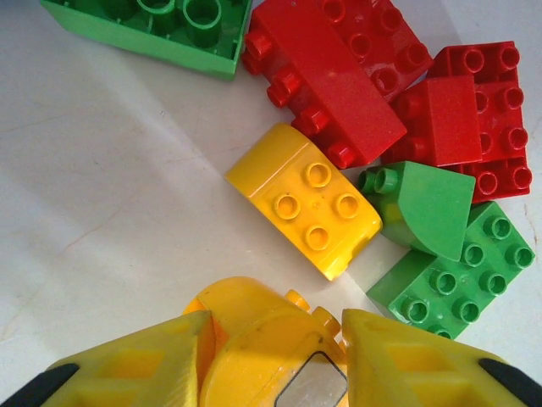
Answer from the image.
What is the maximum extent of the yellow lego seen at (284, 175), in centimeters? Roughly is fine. 6 cm
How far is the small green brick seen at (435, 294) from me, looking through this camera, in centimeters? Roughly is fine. 13 cm
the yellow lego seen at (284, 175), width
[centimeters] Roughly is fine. 3 cm
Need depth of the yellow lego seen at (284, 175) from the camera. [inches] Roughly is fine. 5 in
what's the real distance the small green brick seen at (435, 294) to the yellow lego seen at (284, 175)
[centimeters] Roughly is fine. 8 cm
